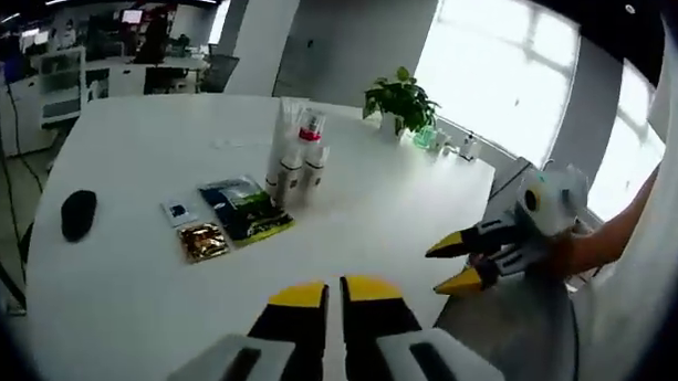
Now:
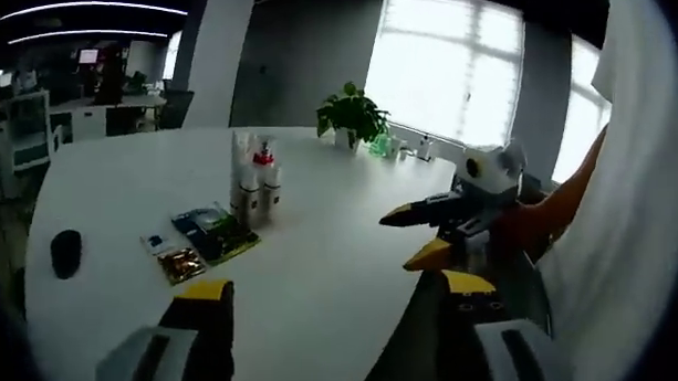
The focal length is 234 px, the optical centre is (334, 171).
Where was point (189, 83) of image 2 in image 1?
[235, 49]
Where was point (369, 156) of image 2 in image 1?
[413, 146]
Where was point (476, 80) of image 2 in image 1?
[526, 86]
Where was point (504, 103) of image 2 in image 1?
[552, 115]
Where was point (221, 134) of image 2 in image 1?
[264, 103]
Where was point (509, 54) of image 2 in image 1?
[561, 67]
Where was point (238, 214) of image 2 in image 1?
[273, 192]
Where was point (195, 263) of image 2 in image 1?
[217, 241]
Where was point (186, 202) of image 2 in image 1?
[217, 172]
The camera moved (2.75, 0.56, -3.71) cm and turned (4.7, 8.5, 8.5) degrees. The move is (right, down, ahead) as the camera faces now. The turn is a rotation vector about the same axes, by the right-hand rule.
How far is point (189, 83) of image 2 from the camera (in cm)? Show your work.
Same point in image 1: (235, 49)
Lens distortion: too large to triangulate
Depth by eye ≈ 231.9 cm
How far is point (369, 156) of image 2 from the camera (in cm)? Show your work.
Same point in image 1: (413, 146)
Lens distortion: small
Without the rotation = (413, 146) rotated by (-4.7, -8.5, -8.5) degrees = (373, 157)
Disparity in x = 373 - 369 = 4 px, too small to triangulate
Depth by eye ≈ 130.5 cm
